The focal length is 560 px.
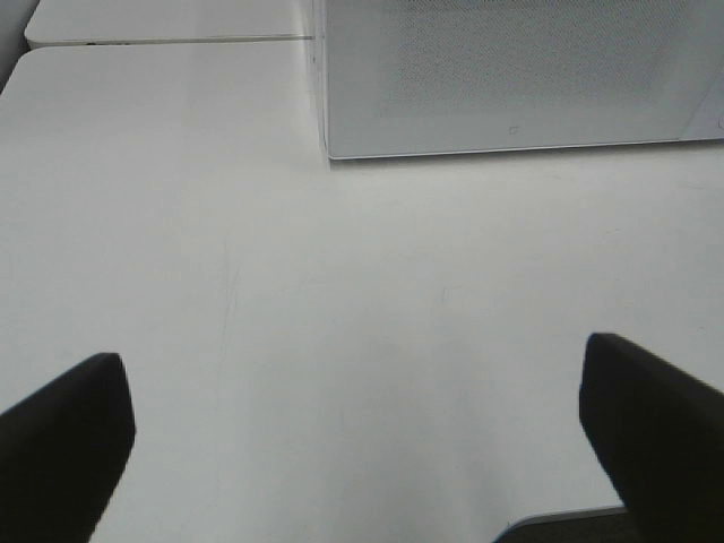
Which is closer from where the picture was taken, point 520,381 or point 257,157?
point 520,381

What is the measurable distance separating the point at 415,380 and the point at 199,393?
0.486ft

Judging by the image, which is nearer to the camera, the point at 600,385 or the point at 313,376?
the point at 600,385

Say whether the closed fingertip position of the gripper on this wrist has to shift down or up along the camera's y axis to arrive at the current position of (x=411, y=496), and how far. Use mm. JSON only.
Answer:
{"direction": "down", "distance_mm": 118}

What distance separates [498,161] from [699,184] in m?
0.180

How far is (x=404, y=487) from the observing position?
0.342 meters

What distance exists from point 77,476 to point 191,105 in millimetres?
549

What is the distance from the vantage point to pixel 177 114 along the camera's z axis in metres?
0.587

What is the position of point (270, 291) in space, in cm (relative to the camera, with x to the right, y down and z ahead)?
(-7.0, 3.5, 43.8)

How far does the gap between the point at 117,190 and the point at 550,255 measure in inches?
15.20

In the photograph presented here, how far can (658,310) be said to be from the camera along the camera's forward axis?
0.425m

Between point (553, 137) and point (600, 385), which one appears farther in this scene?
point (553, 137)

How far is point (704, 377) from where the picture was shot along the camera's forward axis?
38.9 cm

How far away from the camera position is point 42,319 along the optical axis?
42.1 cm

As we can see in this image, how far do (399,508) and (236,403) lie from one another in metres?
0.125

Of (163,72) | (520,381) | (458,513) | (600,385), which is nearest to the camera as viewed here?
(600,385)

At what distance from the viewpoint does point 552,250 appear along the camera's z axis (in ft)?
1.523

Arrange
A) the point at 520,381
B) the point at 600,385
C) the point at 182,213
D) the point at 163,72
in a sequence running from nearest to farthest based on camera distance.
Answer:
the point at 600,385 → the point at 520,381 → the point at 182,213 → the point at 163,72

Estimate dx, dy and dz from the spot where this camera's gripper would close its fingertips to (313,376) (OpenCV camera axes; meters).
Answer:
(-0.032, 0.059, 0.270)

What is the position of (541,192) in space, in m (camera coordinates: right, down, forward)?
(0.164, -0.049, 0.508)

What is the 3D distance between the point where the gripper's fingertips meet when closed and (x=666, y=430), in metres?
0.058

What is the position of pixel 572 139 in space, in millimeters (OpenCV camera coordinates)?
(200, -101, 528)

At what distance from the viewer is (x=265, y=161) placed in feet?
1.768

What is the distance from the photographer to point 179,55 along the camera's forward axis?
662 millimetres

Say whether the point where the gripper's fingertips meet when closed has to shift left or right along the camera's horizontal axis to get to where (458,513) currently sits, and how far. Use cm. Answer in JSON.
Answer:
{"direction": "right", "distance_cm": 5.8}

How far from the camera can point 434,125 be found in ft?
1.636

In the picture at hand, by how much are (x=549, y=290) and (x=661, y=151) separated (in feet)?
0.721
